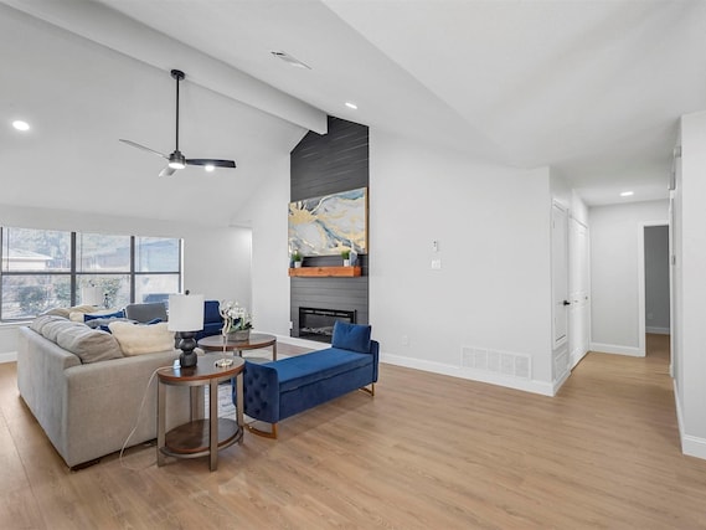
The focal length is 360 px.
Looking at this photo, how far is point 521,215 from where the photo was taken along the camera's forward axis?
4266 mm

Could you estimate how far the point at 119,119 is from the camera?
4.88m

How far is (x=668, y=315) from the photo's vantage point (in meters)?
7.75

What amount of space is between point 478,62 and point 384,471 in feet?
8.92

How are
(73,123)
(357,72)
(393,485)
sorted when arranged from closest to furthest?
(393,485), (357,72), (73,123)

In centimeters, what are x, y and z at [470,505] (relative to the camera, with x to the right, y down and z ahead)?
(69, 142, 216)

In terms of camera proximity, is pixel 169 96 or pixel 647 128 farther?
pixel 169 96

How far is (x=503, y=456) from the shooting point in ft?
8.93

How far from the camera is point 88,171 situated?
5.48 metres

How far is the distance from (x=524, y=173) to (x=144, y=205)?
6345mm

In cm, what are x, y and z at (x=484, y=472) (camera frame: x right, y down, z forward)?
(90, 142, 250)

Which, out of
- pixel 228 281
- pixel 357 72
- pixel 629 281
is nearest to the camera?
pixel 357 72

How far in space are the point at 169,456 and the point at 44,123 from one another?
4.50m

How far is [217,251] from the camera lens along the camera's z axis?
27.3 ft

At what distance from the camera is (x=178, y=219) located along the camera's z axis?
751cm

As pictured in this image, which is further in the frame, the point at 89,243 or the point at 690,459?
the point at 89,243

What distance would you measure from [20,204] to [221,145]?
10.5 ft

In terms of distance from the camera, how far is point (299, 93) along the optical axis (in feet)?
13.2

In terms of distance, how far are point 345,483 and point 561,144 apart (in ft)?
11.1

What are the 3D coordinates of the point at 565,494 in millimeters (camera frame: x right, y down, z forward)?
(1306, 1414, 2265)

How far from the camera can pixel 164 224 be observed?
24.2ft

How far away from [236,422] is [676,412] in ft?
13.4

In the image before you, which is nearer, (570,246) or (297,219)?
(570,246)
